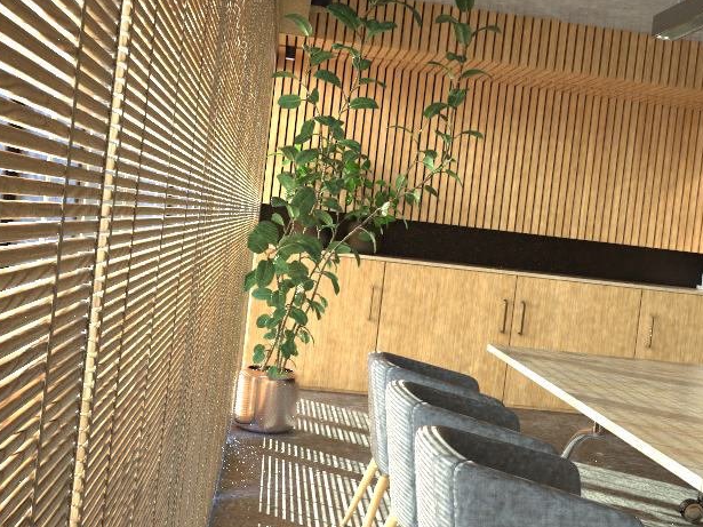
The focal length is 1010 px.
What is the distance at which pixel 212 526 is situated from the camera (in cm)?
505

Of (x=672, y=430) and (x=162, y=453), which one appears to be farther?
(x=672, y=430)

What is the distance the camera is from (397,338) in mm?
9270

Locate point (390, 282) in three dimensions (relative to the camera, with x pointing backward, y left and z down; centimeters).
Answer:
(-924, -36, 18)

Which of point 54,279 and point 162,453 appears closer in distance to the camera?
point 54,279

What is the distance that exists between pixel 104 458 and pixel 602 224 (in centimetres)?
917

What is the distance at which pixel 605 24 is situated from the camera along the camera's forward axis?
860cm

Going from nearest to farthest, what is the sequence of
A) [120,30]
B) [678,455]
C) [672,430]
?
[120,30]
[678,455]
[672,430]

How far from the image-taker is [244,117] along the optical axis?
161 inches

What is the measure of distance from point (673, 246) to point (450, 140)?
3942 millimetres

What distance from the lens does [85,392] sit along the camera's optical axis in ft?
3.64

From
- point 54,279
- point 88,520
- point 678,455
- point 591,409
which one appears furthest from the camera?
point 591,409

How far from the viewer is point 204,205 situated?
2450 millimetres

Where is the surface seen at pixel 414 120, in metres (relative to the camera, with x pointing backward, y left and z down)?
(-9.81, -0.61, -1.39)

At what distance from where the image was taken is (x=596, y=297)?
30.8 ft

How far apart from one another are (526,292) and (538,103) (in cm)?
193

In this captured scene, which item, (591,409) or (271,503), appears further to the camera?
(271,503)

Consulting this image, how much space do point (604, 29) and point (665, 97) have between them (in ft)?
3.83

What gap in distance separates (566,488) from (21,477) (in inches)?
114

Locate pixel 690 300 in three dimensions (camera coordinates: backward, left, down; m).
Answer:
(-9.45, -3.23, 0.35)

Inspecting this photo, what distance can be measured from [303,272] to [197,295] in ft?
14.3

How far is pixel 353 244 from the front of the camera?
9.37 meters

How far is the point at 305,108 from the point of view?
32.5ft
